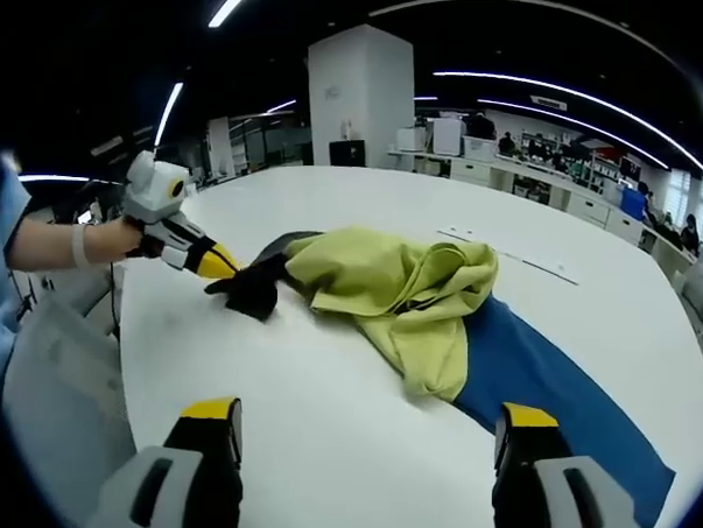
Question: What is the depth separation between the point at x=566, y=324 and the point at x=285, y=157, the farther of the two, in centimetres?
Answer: 445

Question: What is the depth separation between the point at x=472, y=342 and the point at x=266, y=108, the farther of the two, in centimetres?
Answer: 434

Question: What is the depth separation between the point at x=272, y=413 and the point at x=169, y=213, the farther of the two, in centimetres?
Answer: 8

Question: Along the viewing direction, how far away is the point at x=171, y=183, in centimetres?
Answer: 22

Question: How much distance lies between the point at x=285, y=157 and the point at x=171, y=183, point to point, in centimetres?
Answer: 506

